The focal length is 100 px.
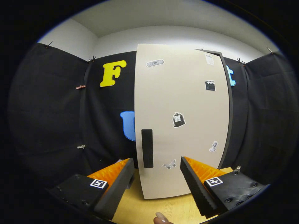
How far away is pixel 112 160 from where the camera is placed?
2.779 ft

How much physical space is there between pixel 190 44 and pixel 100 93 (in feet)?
3.460

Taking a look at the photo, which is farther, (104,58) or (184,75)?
(104,58)

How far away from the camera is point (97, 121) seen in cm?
84.3

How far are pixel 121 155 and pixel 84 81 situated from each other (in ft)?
3.010

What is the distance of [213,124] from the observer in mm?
290

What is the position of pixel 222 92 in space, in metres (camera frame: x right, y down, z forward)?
(0.256, -0.085, 0.292)

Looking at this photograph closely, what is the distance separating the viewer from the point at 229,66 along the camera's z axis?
27.67 inches

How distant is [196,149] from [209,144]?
58 millimetres

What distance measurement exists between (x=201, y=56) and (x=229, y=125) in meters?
0.312

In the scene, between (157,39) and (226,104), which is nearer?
(226,104)

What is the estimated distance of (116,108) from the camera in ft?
2.760

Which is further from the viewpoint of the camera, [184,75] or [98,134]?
[98,134]

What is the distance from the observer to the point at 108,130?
2.762ft

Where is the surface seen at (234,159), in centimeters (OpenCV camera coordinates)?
(94.2, 60.6, 71.3)

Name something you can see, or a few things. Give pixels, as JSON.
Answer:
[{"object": "shoe cabinet door", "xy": [182, 124]}]

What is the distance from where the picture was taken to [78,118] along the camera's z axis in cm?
81.3

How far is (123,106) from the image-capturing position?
83.3cm
